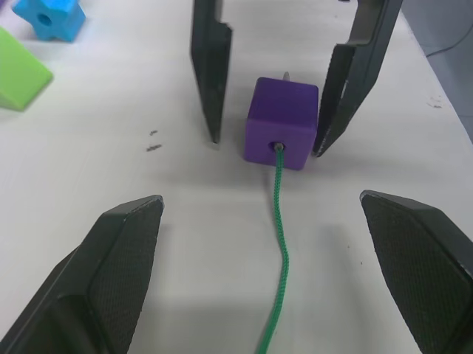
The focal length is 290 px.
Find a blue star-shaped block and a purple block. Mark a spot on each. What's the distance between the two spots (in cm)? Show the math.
Blue star-shaped block: at (55, 18), depth ≈ 17.3 cm
Purple block: at (284, 106), depth ≈ 12.1 cm
Gap in the image plane ≈ 14.4 cm
Depth gap = 17.3 − 12.1 = 5.2 cm
Distance = √(gap in the image plane² + depth gap²) = √(14.4² + 5.2²) = 15.3 cm
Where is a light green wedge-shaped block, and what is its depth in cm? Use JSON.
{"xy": [25, 77], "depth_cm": 15.5}
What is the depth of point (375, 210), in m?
0.094
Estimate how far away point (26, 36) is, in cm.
18.8
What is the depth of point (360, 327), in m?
0.104
